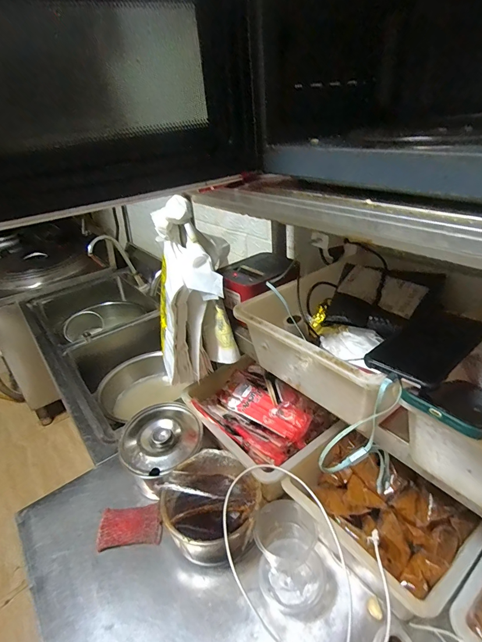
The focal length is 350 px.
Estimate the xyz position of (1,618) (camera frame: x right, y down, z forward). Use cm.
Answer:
(-84.0, 104.4, 124.2)

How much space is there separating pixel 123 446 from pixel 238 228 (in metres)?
0.71

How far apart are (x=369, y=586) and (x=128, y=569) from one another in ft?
1.35

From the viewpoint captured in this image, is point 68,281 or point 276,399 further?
point 68,281

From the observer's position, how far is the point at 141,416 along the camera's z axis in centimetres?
80.3

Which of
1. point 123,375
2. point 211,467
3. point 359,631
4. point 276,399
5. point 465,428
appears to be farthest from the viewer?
point 123,375

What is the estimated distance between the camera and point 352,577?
584 millimetres

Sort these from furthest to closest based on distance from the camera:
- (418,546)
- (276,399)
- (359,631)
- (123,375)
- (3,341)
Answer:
(3,341) > (123,375) > (276,399) > (418,546) > (359,631)

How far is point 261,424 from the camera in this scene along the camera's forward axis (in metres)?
0.77

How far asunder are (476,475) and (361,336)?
0.858 feet

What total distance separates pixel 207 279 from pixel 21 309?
1384 millimetres

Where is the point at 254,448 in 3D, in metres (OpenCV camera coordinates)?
(0.027, 0.259, 0.721)

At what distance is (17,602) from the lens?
50.40 inches

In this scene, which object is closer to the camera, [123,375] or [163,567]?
[163,567]

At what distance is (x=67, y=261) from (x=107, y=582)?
1712 mm

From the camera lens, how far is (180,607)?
1.886 feet

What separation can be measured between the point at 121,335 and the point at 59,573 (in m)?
0.89

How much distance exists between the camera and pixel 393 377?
375 millimetres

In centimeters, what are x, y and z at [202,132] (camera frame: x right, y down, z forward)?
(-4.7, -23.3, 43.9)

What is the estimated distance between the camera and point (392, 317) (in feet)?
1.94

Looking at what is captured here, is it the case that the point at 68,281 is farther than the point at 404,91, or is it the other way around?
the point at 68,281

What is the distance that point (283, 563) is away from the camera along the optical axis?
1.905 ft

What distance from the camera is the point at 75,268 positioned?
193.5 centimetres
